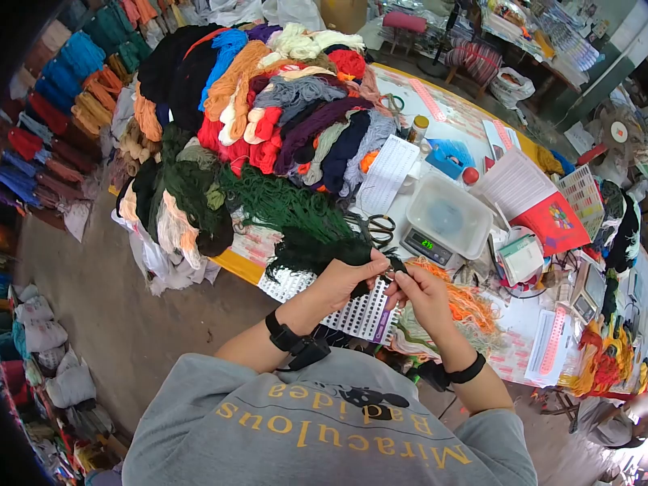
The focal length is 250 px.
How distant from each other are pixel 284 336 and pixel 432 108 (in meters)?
1.150

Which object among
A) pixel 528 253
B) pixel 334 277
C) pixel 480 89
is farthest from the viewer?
pixel 480 89

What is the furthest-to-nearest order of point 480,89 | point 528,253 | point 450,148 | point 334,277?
point 480,89
point 450,148
point 528,253
point 334,277

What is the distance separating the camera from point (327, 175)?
732mm

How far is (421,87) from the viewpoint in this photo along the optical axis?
3.248ft

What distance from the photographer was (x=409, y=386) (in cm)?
45.9

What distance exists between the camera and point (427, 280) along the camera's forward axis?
0.328 metres

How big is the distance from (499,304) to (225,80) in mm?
1262

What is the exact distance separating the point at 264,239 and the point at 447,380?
27.23 inches

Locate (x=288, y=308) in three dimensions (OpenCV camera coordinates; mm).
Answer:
(-53, 96, 357)

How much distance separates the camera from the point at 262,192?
2.693 ft

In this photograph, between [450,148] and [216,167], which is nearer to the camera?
[216,167]

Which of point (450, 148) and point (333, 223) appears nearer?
point (333, 223)

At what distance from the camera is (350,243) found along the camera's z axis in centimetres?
38.8

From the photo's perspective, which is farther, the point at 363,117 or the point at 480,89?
the point at 480,89

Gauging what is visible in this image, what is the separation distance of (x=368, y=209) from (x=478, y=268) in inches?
18.15

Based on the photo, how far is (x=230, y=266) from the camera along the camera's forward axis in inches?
31.97

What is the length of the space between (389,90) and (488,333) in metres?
1.127

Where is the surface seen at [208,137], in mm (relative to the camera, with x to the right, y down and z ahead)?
(-407, -360, 740)

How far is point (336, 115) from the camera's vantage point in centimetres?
68.7

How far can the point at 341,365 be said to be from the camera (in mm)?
445

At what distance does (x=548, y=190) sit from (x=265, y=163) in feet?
3.168

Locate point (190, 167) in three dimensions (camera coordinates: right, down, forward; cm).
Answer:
(-46.6, -25.9, 74.8)
